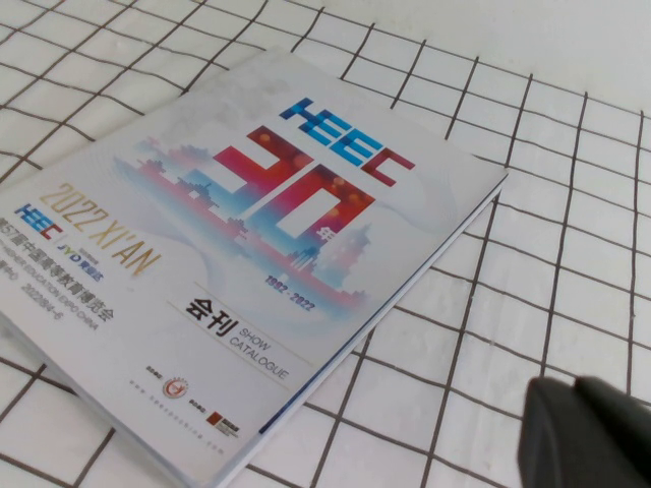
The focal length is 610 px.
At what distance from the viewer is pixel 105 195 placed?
378mm

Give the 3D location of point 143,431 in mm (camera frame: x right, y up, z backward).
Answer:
(-83, -81, -291)

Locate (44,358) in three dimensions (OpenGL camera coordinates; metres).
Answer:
(-0.138, -0.049, -0.309)

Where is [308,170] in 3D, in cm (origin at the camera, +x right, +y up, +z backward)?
(-0.8, 6.2, -42.1)

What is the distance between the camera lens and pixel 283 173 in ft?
1.362

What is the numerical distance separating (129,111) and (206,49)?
10.0cm

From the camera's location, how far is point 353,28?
0.548 m

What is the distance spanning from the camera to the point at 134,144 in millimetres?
409

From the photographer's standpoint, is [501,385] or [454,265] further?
[454,265]

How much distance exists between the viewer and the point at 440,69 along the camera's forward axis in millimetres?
527

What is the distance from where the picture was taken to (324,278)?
1.194 ft

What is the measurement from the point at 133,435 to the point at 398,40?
0.409 m

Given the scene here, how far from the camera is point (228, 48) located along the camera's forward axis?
504mm

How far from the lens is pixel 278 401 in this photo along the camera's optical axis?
31.0cm

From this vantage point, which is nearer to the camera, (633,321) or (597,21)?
(633,321)

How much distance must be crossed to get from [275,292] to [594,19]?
0.349 meters

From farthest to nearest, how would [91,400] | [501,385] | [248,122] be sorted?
[248,122] → [501,385] → [91,400]

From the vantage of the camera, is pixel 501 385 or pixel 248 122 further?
pixel 248 122

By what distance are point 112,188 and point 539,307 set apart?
275 mm

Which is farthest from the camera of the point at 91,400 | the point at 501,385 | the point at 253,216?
the point at 253,216

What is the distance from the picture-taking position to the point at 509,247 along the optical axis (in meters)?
0.407

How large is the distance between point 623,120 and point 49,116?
1.474 feet

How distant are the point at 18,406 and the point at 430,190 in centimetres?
28.4
